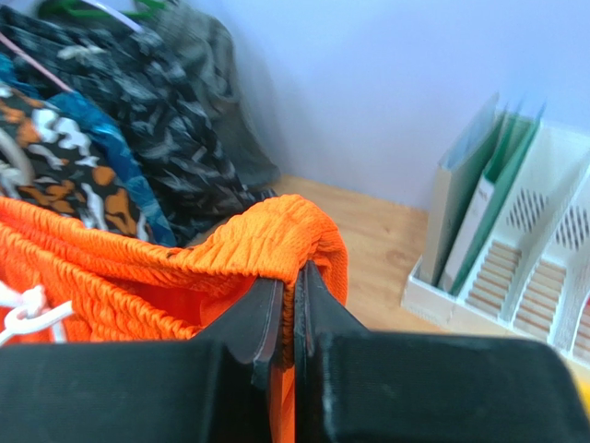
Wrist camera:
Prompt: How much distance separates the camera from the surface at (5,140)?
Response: 43.0 cm

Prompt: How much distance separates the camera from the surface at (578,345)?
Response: 63.4 cm

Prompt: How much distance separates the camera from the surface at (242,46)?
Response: 80.1 cm

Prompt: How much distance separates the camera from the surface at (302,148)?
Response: 92.2 cm

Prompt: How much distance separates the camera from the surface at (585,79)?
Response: 58.4 cm

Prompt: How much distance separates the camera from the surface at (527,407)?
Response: 3.1 cm

